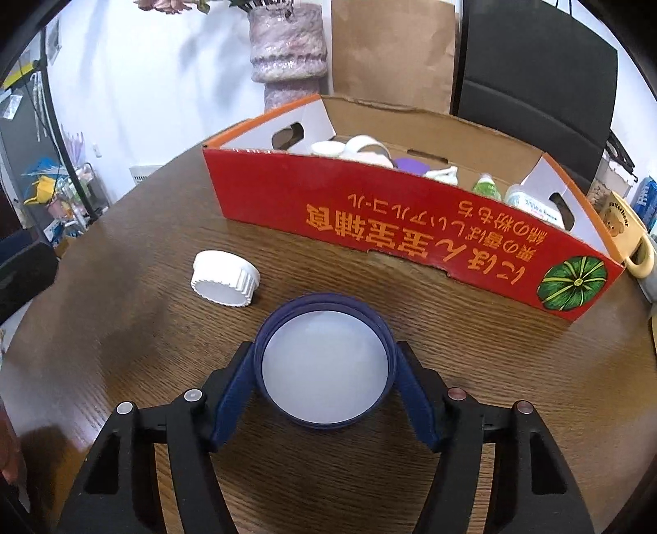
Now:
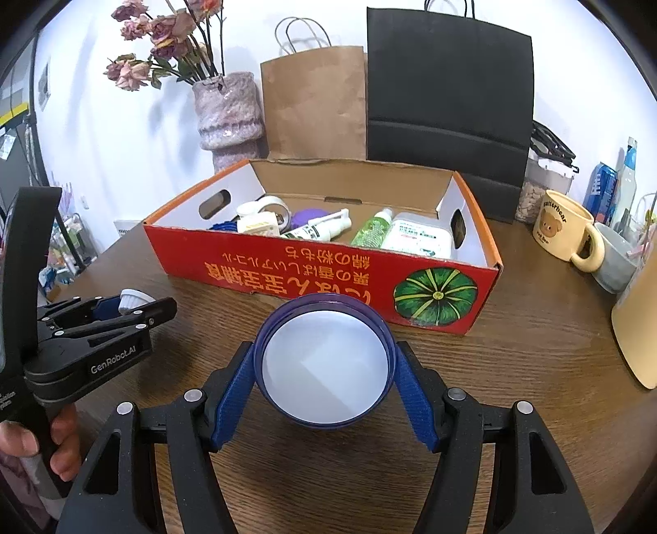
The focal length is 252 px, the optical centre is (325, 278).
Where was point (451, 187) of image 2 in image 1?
[540, 167]
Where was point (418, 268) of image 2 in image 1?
[580, 253]
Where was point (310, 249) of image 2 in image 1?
[491, 210]
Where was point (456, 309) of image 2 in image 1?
[583, 297]
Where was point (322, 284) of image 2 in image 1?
[481, 252]
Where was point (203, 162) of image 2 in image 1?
[244, 102]
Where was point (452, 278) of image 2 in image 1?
[596, 268]
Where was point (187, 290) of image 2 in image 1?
[264, 241]
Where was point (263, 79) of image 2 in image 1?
[334, 15]
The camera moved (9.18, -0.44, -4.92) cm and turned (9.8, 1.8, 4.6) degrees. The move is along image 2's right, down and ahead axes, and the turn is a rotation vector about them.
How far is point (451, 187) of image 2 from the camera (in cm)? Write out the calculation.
Match in image 1: (540, 167)
Lens distortion: too large to triangulate
Depth ≈ 29.2 cm
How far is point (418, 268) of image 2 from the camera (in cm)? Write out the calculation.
Match in image 1: (580, 253)
Lens distortion: too large to triangulate
Depth ≈ 14.9 cm
